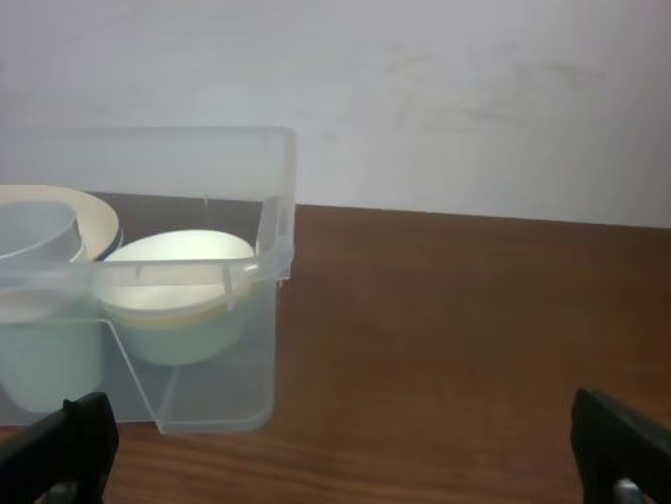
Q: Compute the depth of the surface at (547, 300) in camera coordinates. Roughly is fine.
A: Approximately 44 cm.
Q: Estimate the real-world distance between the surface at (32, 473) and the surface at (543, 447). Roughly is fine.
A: Approximately 30 cm.
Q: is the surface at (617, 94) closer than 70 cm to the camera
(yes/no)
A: Yes.
